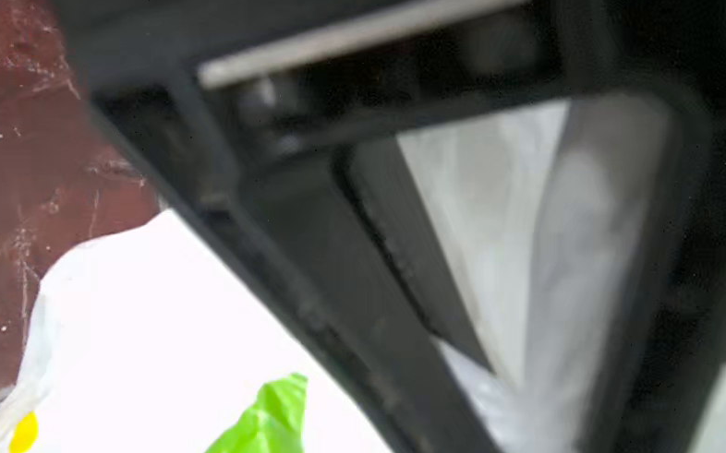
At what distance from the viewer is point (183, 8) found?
0.049 metres

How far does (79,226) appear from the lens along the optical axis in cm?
29.3

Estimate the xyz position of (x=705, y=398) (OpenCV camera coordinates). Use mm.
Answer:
(30, 14, 54)

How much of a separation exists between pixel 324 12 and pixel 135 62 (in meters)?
0.018

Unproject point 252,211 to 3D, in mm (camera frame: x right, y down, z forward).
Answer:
(-11, -1, 62)

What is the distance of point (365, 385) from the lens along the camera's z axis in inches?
2.74

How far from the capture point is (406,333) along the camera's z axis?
0.074m

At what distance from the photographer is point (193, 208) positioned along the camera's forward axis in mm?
61

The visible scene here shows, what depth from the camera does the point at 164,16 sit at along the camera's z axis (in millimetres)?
50

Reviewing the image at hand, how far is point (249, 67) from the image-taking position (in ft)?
0.163

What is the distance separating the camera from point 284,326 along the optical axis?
6.7 cm

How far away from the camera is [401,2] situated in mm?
42

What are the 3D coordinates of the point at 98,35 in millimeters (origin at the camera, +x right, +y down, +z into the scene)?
(-22, -15, 53)
